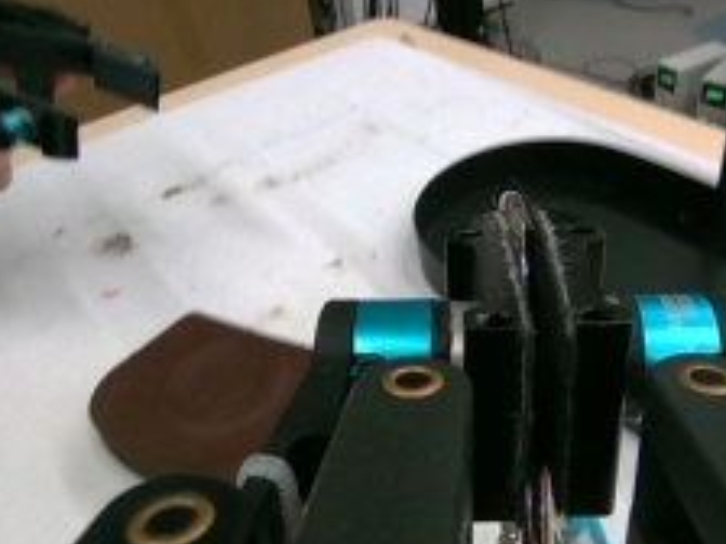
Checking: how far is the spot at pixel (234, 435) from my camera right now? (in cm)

30.3

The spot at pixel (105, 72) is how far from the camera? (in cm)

40.7

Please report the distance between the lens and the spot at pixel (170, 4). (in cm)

187.7

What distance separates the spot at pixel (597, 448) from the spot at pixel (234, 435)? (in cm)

23.9

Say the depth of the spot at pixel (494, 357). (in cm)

8.4

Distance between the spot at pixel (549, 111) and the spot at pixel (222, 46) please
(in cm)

159.5

